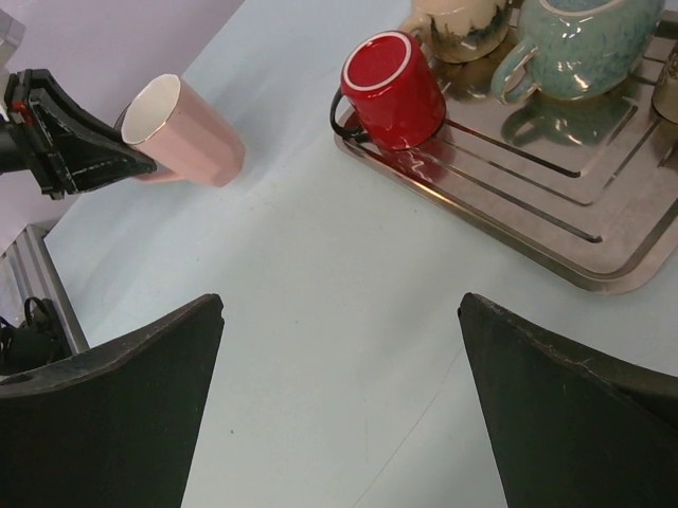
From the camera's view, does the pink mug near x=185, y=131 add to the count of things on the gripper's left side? Yes
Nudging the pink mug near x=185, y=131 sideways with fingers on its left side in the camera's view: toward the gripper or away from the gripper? Toward the gripper
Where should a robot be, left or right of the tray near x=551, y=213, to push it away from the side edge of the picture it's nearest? Right
